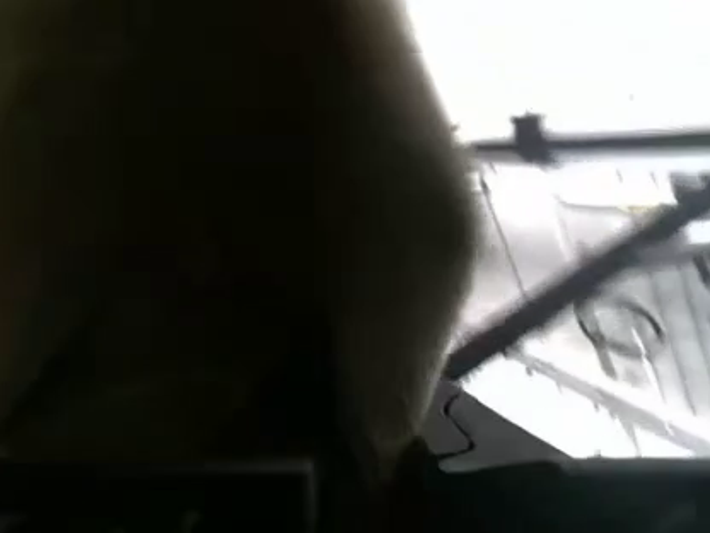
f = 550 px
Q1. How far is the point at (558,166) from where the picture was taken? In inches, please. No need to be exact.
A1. 77 inches, roughly.

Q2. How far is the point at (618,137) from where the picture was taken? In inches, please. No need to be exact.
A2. 67 inches, roughly.

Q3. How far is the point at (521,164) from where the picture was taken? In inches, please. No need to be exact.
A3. 82 inches, roughly.

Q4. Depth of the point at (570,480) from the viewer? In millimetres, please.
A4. The camera is 40 millimetres from the point at (570,480).

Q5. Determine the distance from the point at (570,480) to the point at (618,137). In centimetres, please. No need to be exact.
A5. Close to 186 centimetres.

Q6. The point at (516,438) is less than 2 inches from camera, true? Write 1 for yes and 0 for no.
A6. 0

